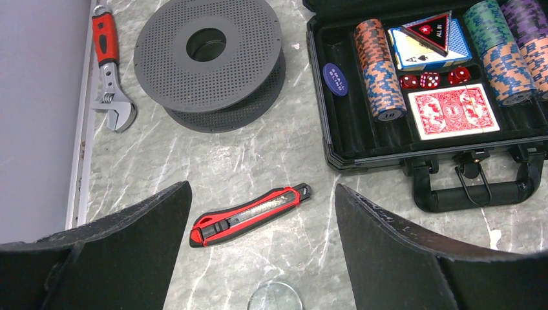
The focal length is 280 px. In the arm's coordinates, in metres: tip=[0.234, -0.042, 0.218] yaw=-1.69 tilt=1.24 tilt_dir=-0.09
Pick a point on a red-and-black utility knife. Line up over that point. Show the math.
Red-and-black utility knife: at (225, 224)
Going straight down, the gripper lands at: (284, 228)
Offset right in the picture ≈ -0.071 m
Offset up in the picture ≈ 0.003 m
Picture right, in the arm's axes = (cos(yaw), sin(yaw)) = (cos(-1.69), sin(-1.69)) = (-0.119, -0.993)
Picture up, in the arm's axes = (-sin(yaw), cos(yaw)) = (0.993, -0.119)
Move = offset right × picture right + offset up × picture up = -0.071 × (-0.119, -0.993) + 0.003 × (0.993, -0.119) = (0.011, 0.070) m
New position = tip + move = (0.234, -0.042) + (0.011, 0.070) = (0.245, 0.028) m
Length of the move = √(0.011² + 0.070²) = 0.071 m
Lined up already (within 0.02 m)? 0.071 ≥ 0.02, so no
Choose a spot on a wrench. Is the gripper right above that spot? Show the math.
Wrench: at (113, 103)
Going straight down, the gripper lands at: (284, 228)
Offset right in the picture ≈ -0.254 m
Offset up in the picture ≈ 0.179 m
Picture right, in the arm's axes = (cos(yaw), sin(yaw)) = (cos(-1.69), sin(-1.69)) = (-0.119, -0.993)
Picture up, in the arm's axes = (-sin(yaw), cos(yaw)) = (0.993, -0.119)
Move = offset right × picture right + offset up × picture up = -0.254 × (-0.119, -0.993) + 0.179 × (0.993, -0.119) = (0.208, 0.231) m
New position = tip + move = (0.234, -0.042) + (0.208, 0.231) = (0.442, 0.189) m
Length of the move = √(0.208² + 0.231²) = 0.311 m
Lined up (within 0.02 m)? 0.311 ≥ 0.02, so no
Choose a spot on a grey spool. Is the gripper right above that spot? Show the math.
Grey spool: at (208, 56)
Going straight down, the gripper lands at: (284, 228)
Offset right in the picture ≈ -0.102 m
Offset up in the picture ≈ 0.228 m
Picture right, in the arm's axes = (cos(yaw), sin(yaw)) = (cos(-1.69), sin(-1.69)) = (-0.119, -0.993)
Picture up, in the arm's axes = (-sin(yaw), cos(yaw)) = (0.993, -0.119)
Move = offset right × picture right + offset up × picture up = -0.102 × (-0.119, -0.993) + 0.228 × (0.993, -0.119) = (0.239, 0.074) m
New position = tip + move = (0.234, -0.042) + (0.239, 0.074) = (0.473, 0.032) m
Length of the move = √(0.239² + 0.074²) = 0.250 m
Lined up (within 0.02 m)? 0.250 ≥ 0.02, so no
